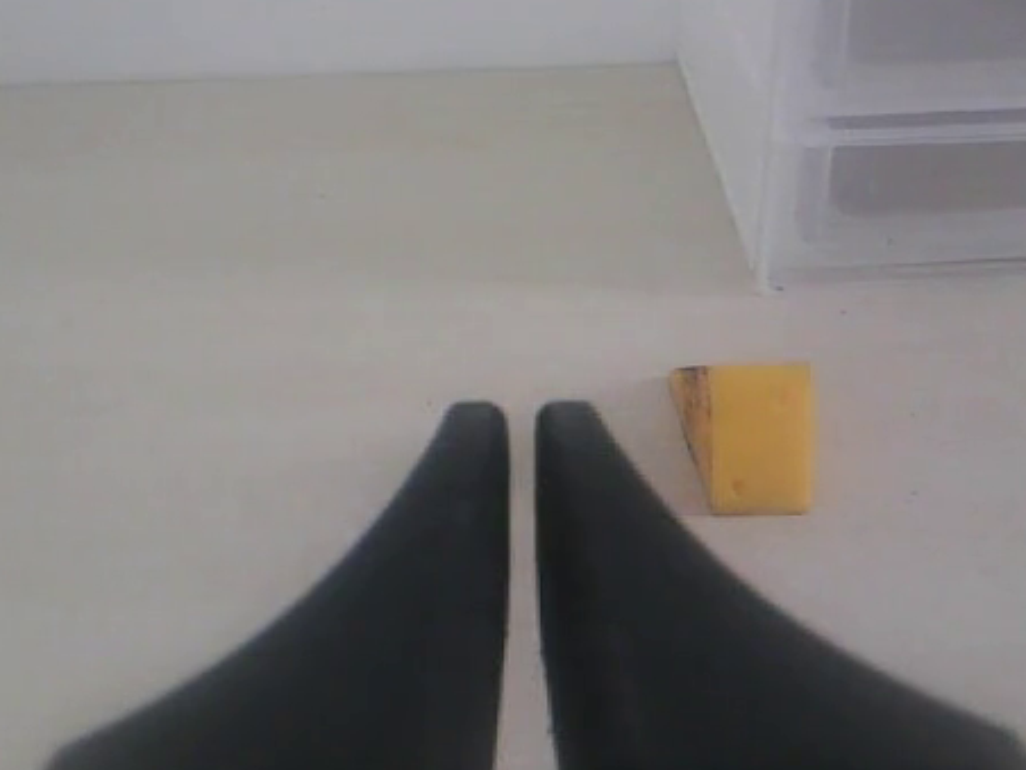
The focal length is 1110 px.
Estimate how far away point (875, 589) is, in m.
0.341
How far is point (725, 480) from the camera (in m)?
0.364
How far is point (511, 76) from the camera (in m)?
0.685
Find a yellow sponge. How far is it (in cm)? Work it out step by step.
Pixel: (747, 437)
Edges: (743, 366), (743, 514)
Span in the image = 514 - 366 = 148 px
Actual span ~ 4.9 cm
Depth = focal length * actual span / span in the image = 1110 * 4.9 / 148 = 36.8 cm
